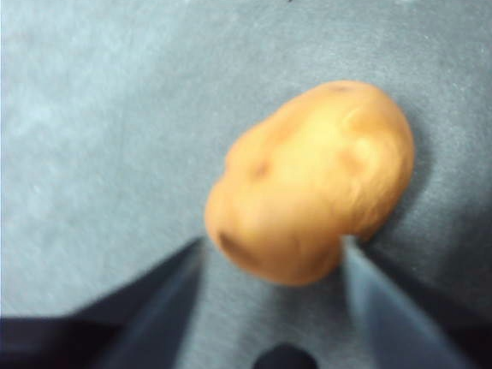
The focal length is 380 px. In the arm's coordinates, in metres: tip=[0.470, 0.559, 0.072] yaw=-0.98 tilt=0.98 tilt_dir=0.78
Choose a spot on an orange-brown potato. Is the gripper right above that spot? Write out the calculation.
Orange-brown potato: at (320, 172)
Where the gripper would land: (280, 245)
Error right in the picture ≈ 0.018 m
Error up in the picture ≈ 0.014 m
Picture right, in the arm's axes = (cos(yaw), sin(yaw)) = (cos(-0.98), sin(-0.98)) = (0.557, -0.830)
Picture up, in the arm's axes = (-sin(yaw), cos(yaw)) = (0.830, 0.557)
Move = error right × picture right + error up × picture up = 0.018 × (0.557, -0.830) + 0.014 × (0.830, 0.557) = (0.022, -0.007) m
New position = tip + move = (0.470, 0.559) + (0.022, -0.007) = (0.492, 0.552) m
Distance to move = √(0.022² + (-0.007)²) = 0.023 m
Lined up (within 0.02 m)? 0.023 ≥ 0.02, so no
